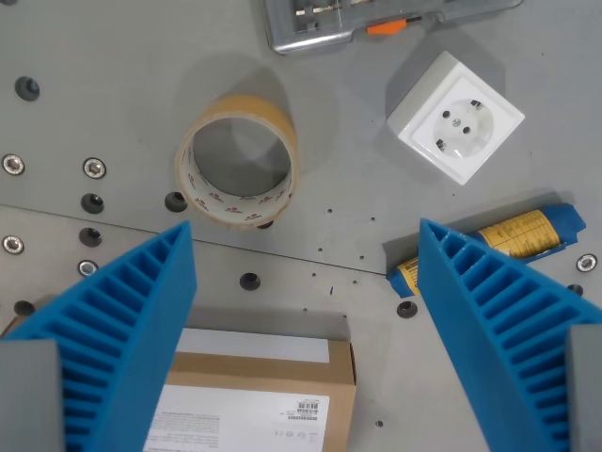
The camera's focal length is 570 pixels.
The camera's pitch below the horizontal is 65 degrees.
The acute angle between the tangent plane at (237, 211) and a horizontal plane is 90 degrees.
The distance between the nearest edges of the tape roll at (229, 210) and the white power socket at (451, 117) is 0.066 m.
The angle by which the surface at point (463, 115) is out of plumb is 77 degrees.
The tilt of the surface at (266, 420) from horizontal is 1 degree.
